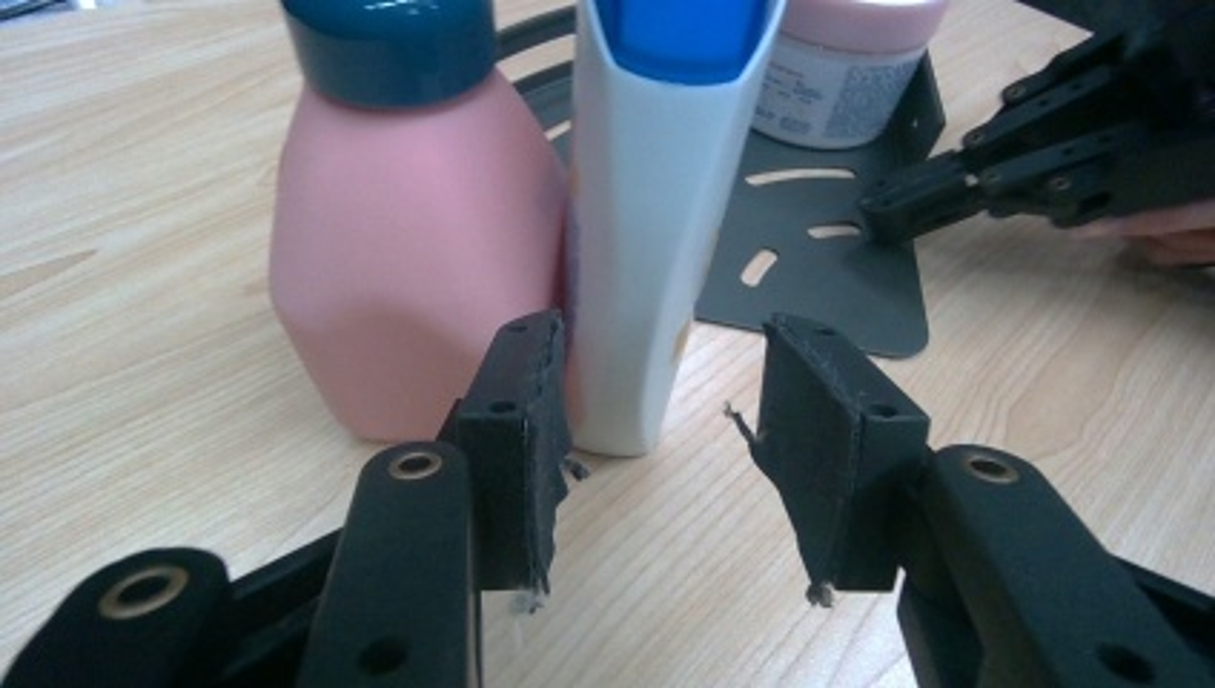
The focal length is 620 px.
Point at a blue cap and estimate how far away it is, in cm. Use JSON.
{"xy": [680, 41], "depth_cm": 9.1}
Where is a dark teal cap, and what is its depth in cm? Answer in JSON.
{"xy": [391, 53], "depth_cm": 11.1}
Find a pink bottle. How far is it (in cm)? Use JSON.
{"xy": [419, 213], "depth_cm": 12.9}
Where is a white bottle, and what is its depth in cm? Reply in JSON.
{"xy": [669, 78], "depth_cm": 9.4}
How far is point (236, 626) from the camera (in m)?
0.060
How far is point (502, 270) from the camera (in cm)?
14.1
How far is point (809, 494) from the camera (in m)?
0.089
